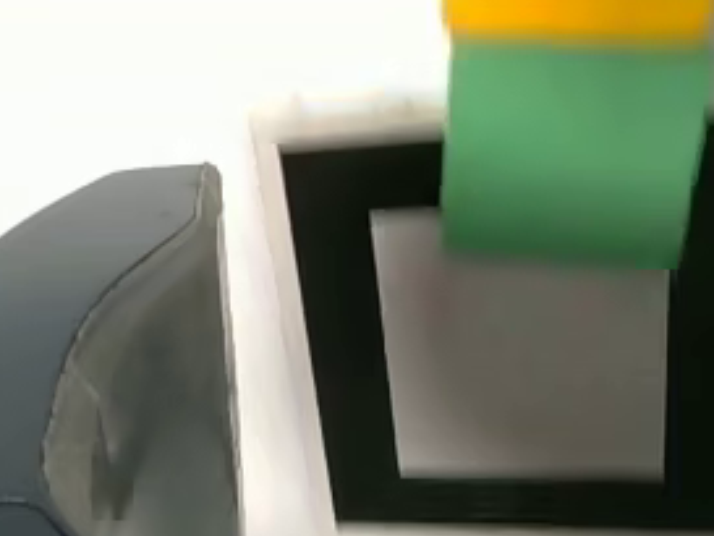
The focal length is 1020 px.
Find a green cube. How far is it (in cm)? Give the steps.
Position in the image: (568, 139)
Endpoints: (445, 142), (698, 158)
Size in pixels = √((698 − 445)² + (158 − 142)²) = 254 px
Physical size ≈ 4.0 cm
Distance = focal length × physical size / size in pixels = 1020 × 4.0 / 254 = 16.1 cm
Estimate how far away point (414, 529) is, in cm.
26.3
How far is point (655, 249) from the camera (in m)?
0.172
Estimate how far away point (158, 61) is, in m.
0.221
